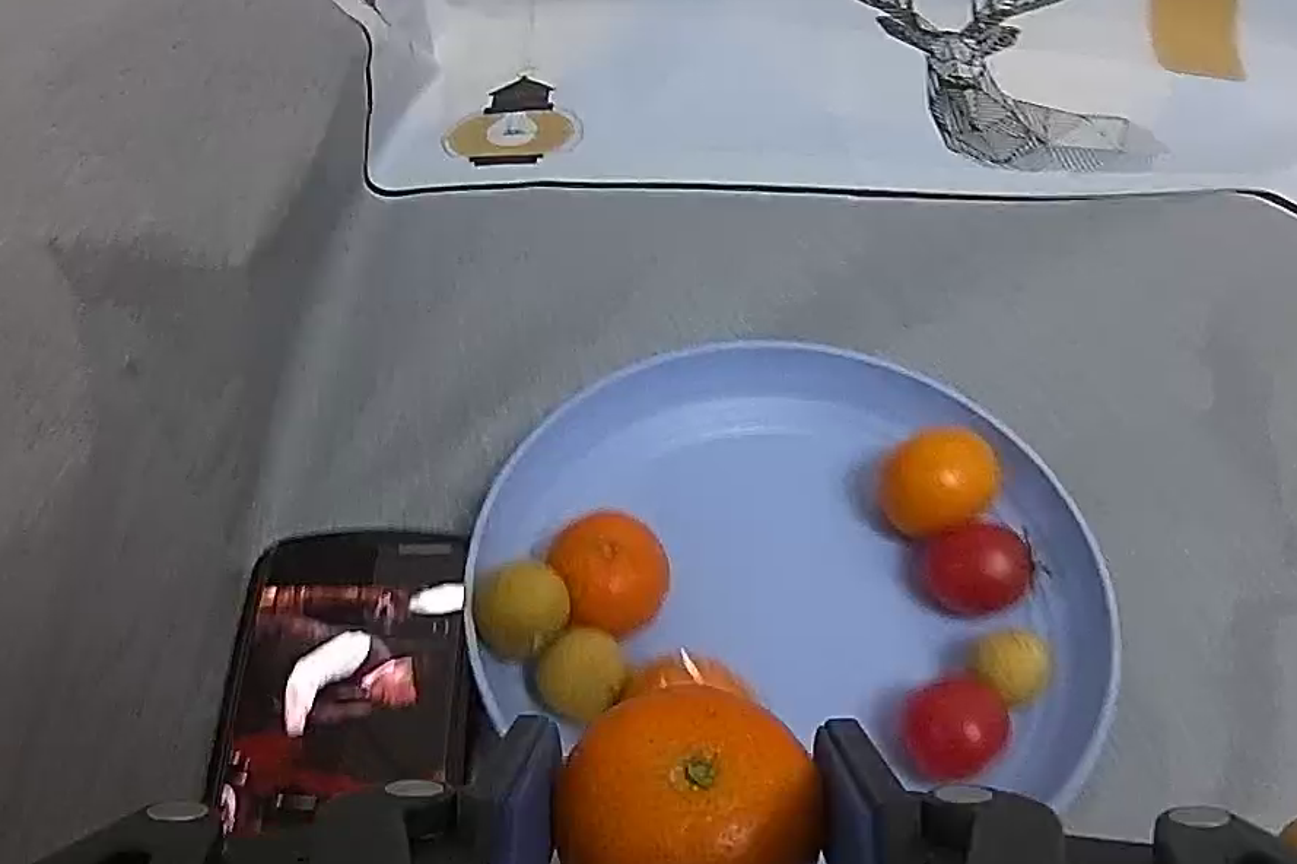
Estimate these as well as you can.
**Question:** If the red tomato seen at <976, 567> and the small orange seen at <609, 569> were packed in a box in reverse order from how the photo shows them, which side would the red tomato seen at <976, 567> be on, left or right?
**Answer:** left

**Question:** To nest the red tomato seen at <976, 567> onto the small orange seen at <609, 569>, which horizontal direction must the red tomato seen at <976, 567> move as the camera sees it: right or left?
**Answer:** left

